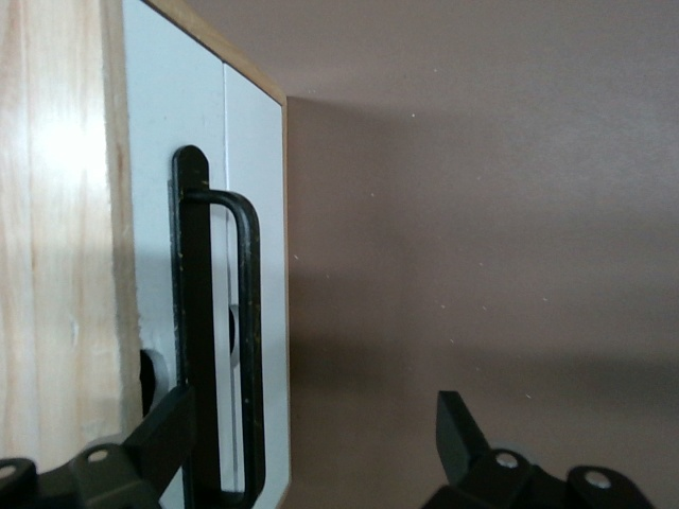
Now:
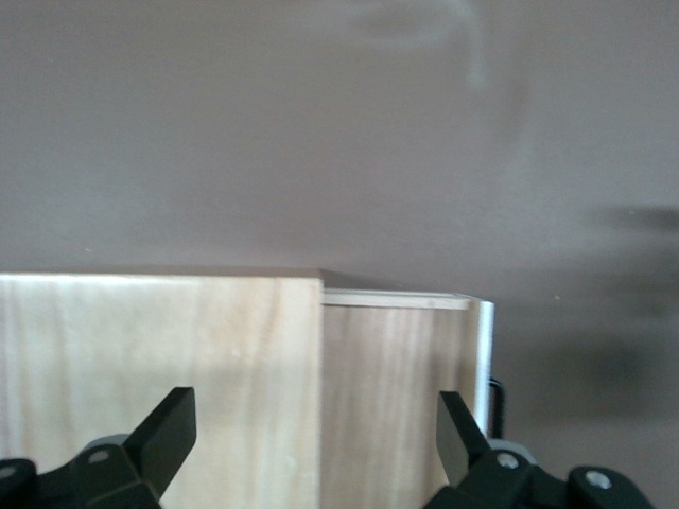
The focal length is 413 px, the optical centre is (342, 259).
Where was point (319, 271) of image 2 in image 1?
[286, 99]
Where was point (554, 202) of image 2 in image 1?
out of view
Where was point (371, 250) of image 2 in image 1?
[364, 60]
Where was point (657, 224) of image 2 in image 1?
out of view
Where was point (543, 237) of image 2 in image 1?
out of view
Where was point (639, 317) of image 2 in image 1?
out of view
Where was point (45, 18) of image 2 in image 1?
out of view
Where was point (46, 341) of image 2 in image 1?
out of view
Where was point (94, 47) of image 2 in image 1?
out of view
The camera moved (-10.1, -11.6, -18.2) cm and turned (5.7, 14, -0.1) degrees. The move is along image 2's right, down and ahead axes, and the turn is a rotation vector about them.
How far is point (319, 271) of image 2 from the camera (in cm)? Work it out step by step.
Match in image 1: (286, 99)
Lens distortion: small
With the camera's turn undone = (286, 99) rotated by (-5.7, -14, 0.1) degrees = (182, 136)
Shift in x = 182 − 319 = -137 px
Pixels from centre = 182 − 342 = -160 px
Depth = (focal length × move right − pixels from centre × move ahead) ÷ shift = (413 × (-10.1) − (-160) × (-18.2)) ÷ (-137) = (-4171.3 − 2912) ÷ (-137) = -7083.3 ÷ (-137) = 51.7 cm
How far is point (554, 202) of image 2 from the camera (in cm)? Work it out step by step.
Match in image 1: out of view, so can't triangulate
Estimated depth ≈ 53.2 cm
